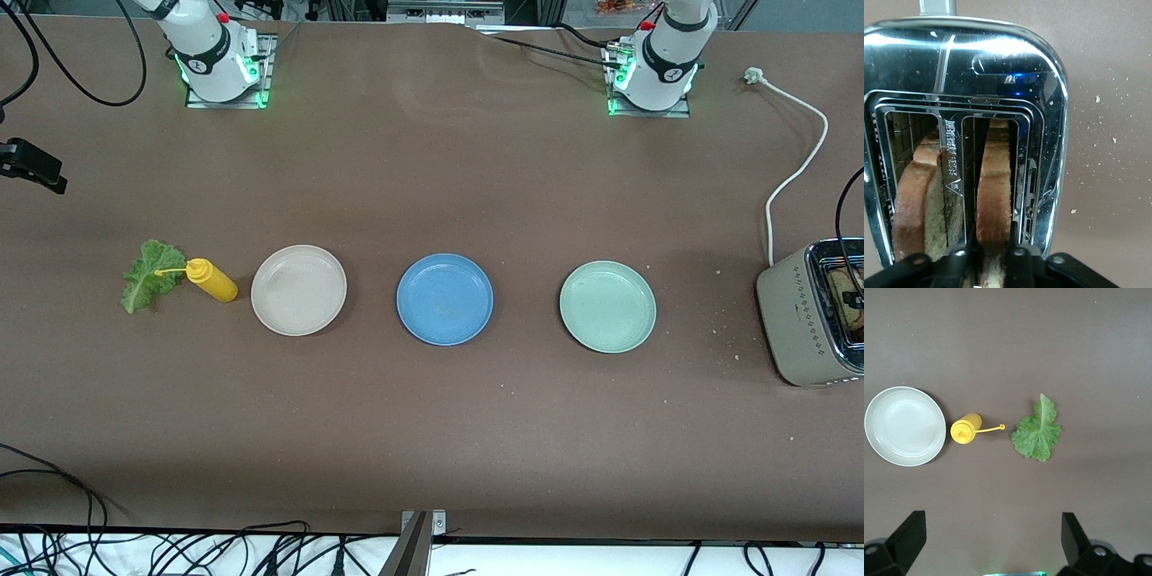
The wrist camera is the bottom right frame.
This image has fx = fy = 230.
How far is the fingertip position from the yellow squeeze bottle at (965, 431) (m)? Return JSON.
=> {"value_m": 0.290}
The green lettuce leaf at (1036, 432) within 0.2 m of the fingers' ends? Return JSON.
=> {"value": false}
